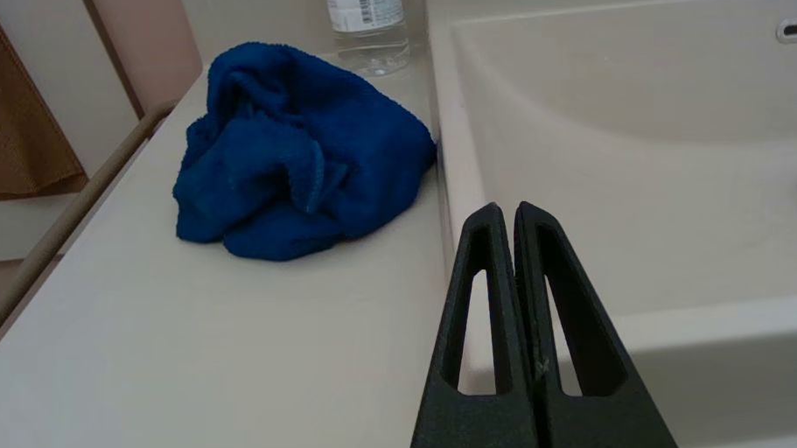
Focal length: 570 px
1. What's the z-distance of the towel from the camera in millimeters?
267
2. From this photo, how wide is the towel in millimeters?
139
